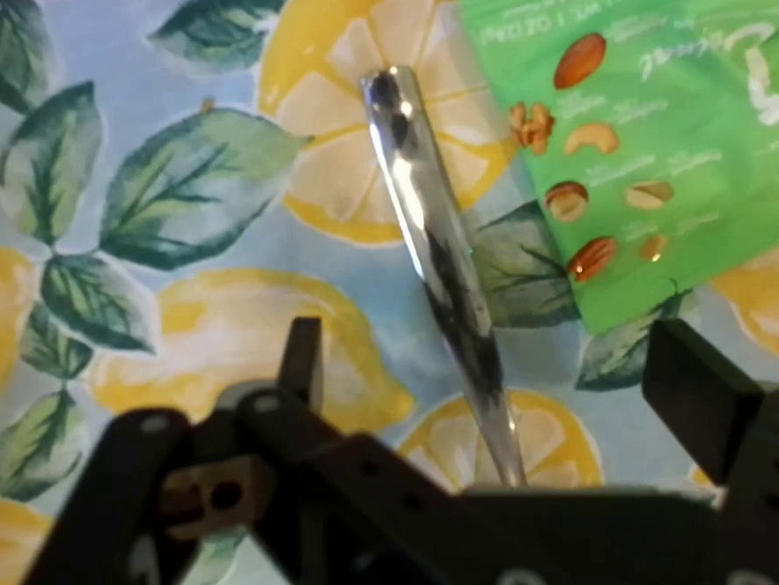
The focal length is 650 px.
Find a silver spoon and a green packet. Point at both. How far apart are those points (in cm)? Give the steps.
Silver spoon: at (449, 277), depth ≈ 17.5 cm
Green packet: at (647, 153), depth ≈ 16.5 cm
Difference in the image plane ≈ 5.9 cm
Depth difference = 17.5 - 16.5 = 1.0 cm
Straight-line distance = √(difference in the image plane² + depth difference²) = √(5.9² + 1.0²) = 6.0 cm
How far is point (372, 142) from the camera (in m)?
0.174
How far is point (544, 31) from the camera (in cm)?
15.9
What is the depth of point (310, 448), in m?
0.099
